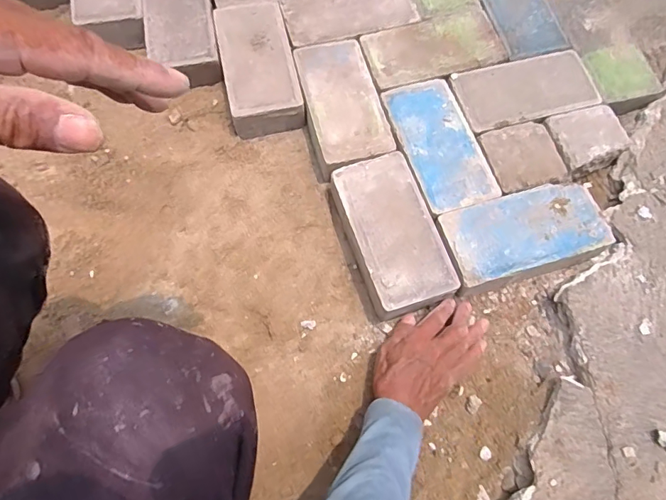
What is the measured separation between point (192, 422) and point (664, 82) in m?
0.855

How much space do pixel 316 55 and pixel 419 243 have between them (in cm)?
33.9

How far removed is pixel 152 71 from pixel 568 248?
1.779 feet

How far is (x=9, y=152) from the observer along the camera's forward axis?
67.4 centimetres

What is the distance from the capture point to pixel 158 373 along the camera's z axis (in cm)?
22.8

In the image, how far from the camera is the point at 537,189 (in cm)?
62.6

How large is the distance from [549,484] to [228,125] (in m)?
0.636

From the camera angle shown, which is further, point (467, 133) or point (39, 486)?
point (467, 133)

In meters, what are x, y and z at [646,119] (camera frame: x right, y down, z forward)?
(0.480, -0.199, 0.708)

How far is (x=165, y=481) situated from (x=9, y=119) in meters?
0.171

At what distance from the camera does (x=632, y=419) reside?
1.741 feet

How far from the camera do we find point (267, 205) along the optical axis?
671 millimetres

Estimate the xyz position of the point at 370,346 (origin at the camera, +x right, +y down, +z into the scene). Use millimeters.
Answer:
(49, 127, 604)

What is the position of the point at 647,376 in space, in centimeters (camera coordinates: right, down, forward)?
(37.8, 15.2, 55.1)

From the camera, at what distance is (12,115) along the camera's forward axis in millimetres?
181

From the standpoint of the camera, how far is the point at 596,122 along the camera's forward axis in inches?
26.40

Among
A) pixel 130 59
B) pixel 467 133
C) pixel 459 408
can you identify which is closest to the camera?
pixel 130 59

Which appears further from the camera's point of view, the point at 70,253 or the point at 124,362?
the point at 70,253

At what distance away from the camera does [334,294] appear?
62.0 cm

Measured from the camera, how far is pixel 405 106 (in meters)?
0.670

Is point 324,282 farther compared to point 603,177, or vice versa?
point 603,177

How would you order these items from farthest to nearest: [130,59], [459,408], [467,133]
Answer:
[467,133] → [459,408] → [130,59]

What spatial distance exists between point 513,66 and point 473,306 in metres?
0.378
